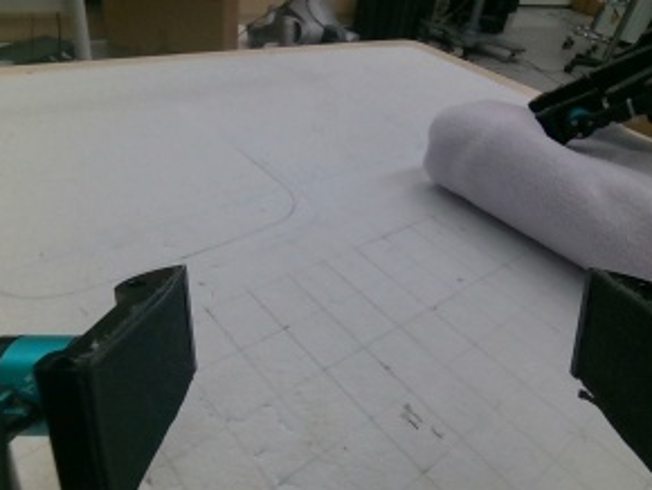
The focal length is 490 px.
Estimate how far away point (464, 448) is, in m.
0.157
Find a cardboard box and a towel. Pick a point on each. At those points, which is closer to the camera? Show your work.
Cardboard box: pixel (154, 28), depth: about 206.5 cm
Towel: pixel (628, 205), depth: about 21.3 cm
Comparison: 21.3 < 206.5
Closer to the camera: towel
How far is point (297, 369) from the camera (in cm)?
17.1
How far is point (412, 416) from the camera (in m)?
0.163
